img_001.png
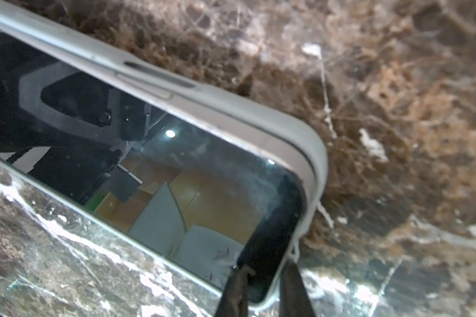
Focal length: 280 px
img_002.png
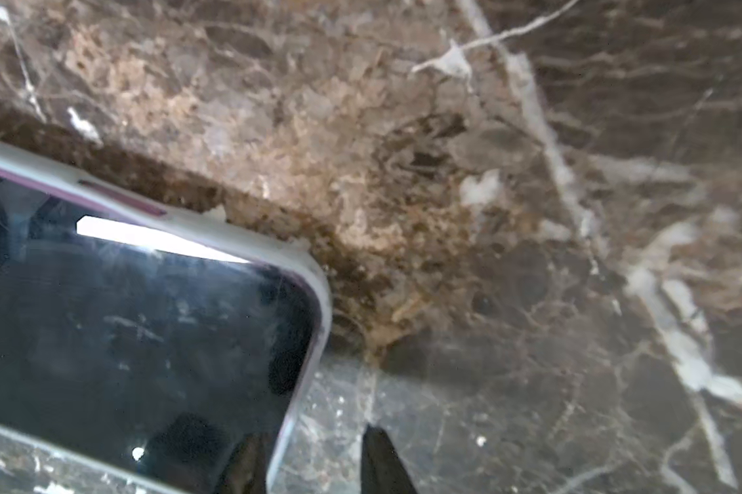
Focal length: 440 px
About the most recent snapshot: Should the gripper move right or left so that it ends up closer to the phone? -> left
